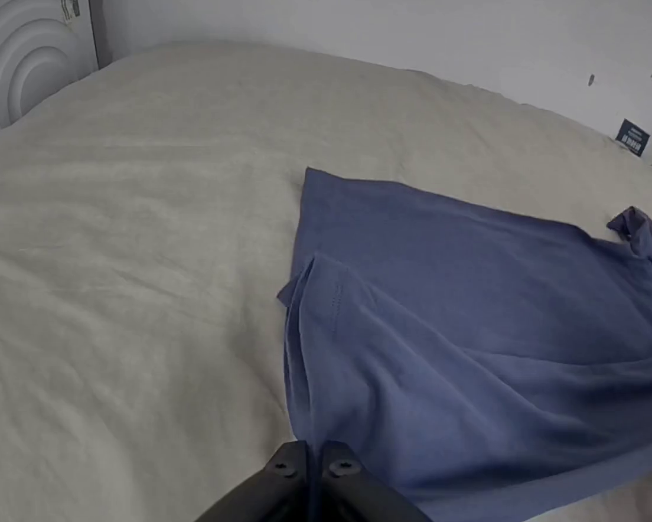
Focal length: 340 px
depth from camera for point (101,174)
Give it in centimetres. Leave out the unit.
31.0
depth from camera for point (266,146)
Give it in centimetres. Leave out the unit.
37.2
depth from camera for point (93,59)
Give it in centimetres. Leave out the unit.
75.5
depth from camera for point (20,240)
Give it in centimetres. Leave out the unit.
23.5
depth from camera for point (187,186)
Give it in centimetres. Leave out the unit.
30.8
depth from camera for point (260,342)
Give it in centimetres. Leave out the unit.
21.1
